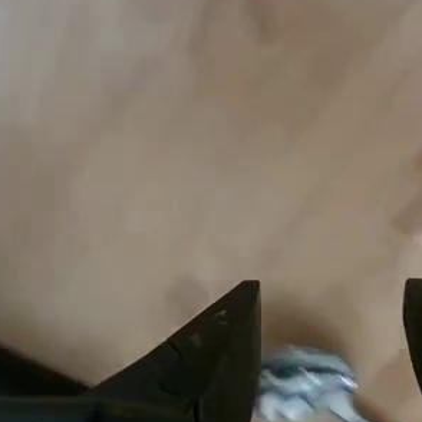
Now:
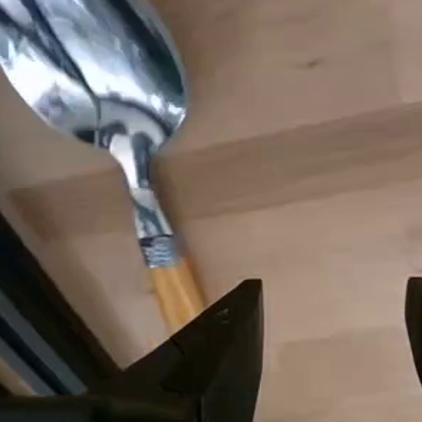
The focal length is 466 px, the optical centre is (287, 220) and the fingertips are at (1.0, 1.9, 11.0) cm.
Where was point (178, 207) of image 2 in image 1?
[378, 412]
